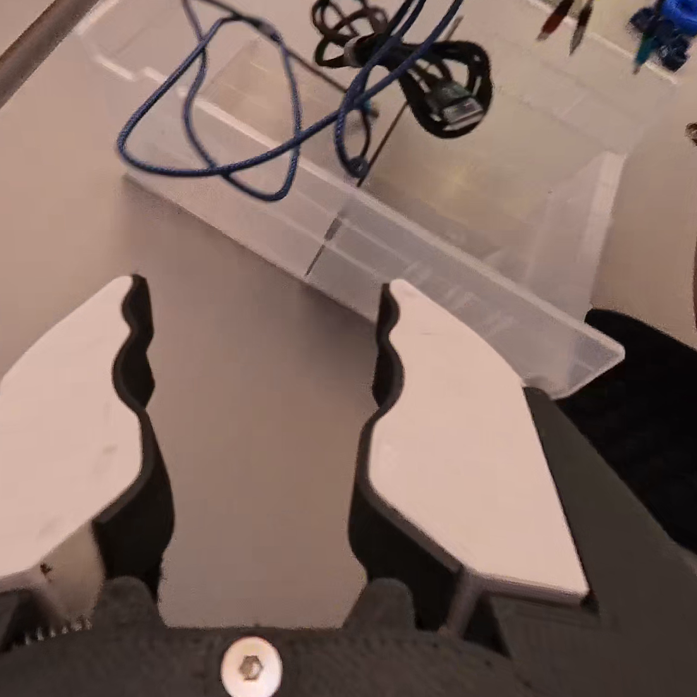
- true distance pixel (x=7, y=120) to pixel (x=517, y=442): 13.5 in
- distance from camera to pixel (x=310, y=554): 10.3 in
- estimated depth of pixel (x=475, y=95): 9.5 in
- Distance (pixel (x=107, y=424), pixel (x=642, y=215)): 18.8 in
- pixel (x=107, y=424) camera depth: 3.1 in
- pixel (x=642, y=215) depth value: 17.8 in
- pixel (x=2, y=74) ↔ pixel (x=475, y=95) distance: 11.5 in
